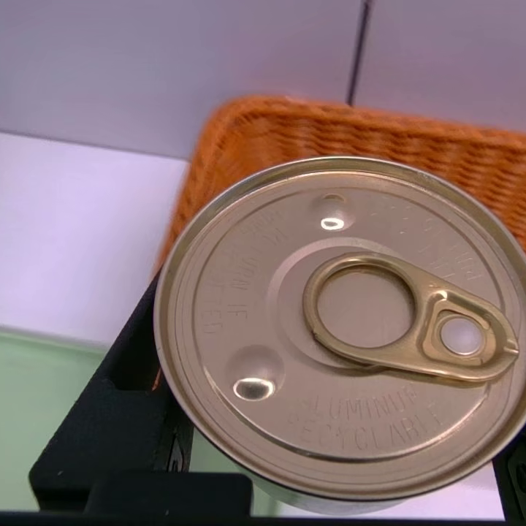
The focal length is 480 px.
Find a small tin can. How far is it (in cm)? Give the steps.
Location: (352, 316)
Endpoints: (199, 429), (505, 229)
Size in the image = √((505 - 199)² + (429 - 229)²) = 366 px
True size ≈ 6.9 cm
Distance = focal length × true size / size in the image = 480 × 6.9 / 366 = 9.0 cm
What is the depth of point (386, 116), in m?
0.306
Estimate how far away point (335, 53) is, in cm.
27.8
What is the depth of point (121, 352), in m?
0.088
